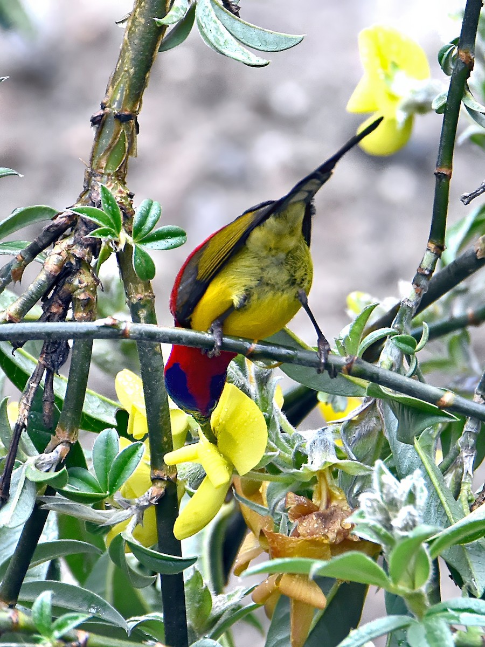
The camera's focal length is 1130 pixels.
The sunbird at x=245, y=286 measures 1.8 inches across.
The camera sees the sunbird at x=245, y=286 at a depth of 12.5 inches.
